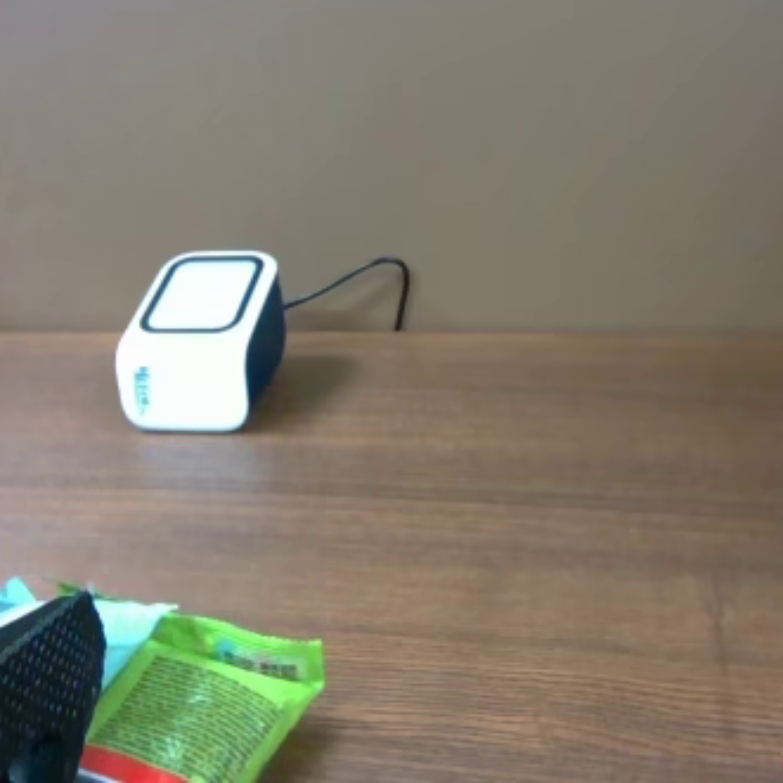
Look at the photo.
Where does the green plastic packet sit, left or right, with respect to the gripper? Left
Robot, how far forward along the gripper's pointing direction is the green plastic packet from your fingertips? About 11.9cm
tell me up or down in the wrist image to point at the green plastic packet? Down
